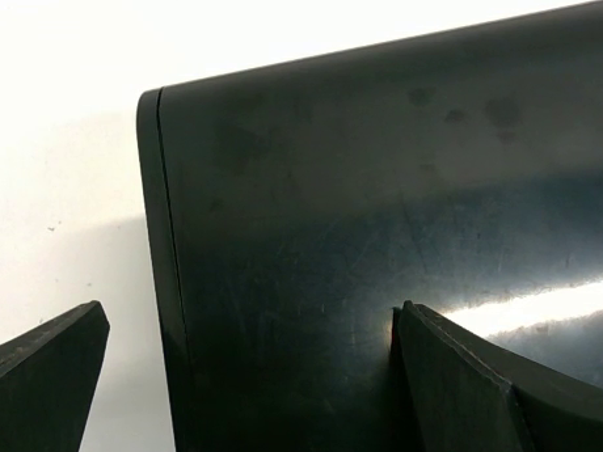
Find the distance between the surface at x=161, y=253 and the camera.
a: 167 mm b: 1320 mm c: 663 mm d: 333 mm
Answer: a
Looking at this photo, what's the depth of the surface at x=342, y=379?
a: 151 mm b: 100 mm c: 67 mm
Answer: a
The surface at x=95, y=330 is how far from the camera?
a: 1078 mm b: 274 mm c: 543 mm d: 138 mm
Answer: d
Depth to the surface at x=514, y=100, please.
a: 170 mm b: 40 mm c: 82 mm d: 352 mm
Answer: a
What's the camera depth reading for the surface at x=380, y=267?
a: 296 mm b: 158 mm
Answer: b
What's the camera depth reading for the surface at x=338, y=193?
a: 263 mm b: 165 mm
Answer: b
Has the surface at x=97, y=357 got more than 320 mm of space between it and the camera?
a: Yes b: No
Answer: b
